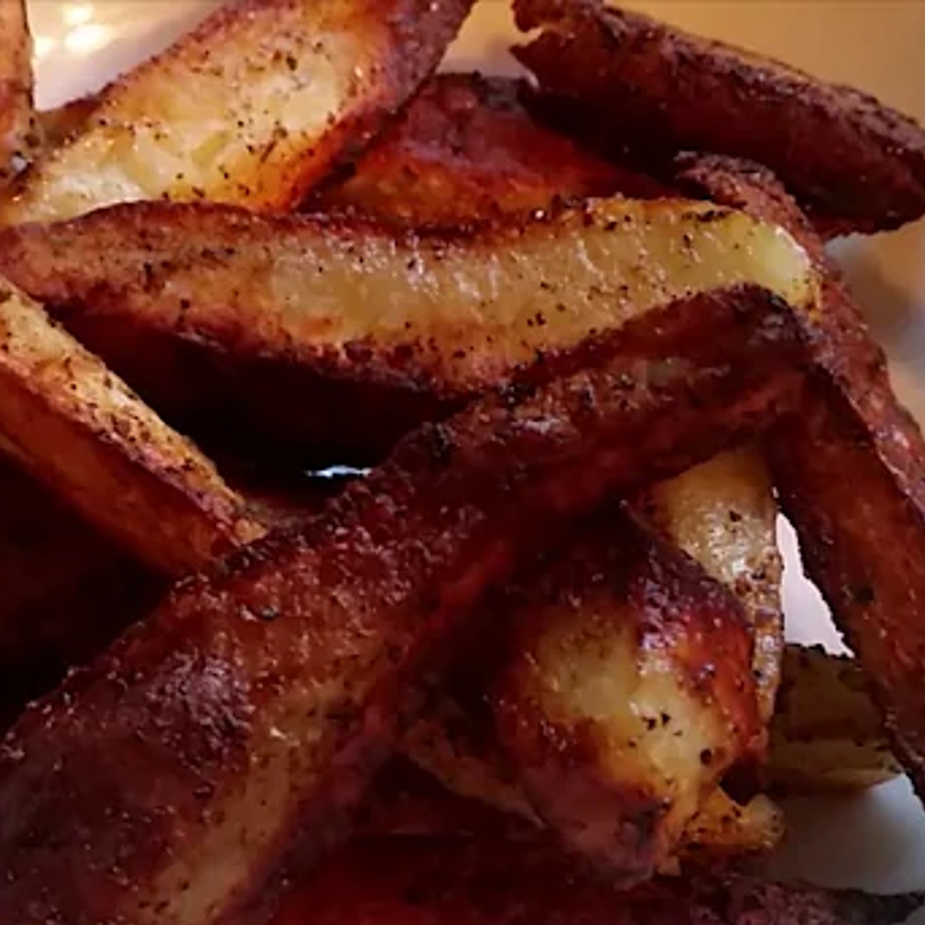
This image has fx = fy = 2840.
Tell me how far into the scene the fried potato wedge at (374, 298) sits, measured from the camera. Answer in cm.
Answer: 28.9 centimetres
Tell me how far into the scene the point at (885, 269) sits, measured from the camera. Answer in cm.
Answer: 37.6 centimetres
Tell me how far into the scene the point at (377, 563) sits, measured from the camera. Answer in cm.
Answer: 26.0 centimetres
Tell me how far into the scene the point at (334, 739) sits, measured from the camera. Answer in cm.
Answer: 25.8 centimetres
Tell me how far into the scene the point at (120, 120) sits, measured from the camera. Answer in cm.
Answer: 32.0 centimetres
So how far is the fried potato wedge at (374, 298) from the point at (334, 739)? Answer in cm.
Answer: 5.3 centimetres
